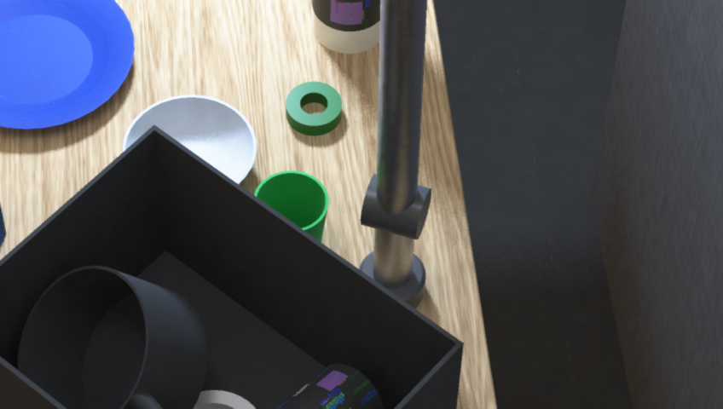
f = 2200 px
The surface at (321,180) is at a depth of 2.46 metres.
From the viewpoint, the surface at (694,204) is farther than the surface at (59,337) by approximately 0.53 metres.
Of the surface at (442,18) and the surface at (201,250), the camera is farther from the surface at (442,18).
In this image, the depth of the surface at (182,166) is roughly 2.23 metres.
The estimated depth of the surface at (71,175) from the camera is 2.46 metres.
